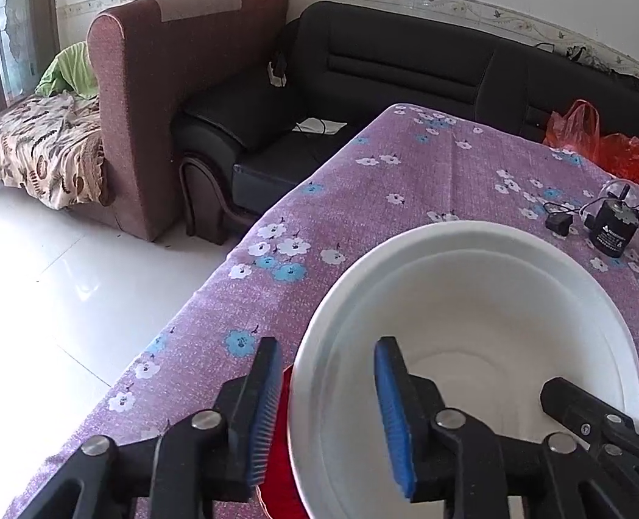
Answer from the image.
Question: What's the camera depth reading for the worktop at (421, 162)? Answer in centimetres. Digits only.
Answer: 47.3

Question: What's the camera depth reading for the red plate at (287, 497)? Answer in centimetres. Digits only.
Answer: 15.0

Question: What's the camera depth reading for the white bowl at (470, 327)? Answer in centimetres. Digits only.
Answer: 16.4

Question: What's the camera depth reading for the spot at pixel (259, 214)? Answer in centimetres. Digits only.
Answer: 123.4

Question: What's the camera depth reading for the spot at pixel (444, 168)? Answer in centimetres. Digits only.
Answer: 47.5

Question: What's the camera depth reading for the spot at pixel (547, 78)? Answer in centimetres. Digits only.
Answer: 110.2

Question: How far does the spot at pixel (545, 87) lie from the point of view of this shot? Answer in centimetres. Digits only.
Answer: 111.2

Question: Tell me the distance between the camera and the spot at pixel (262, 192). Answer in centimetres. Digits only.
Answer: 116.8

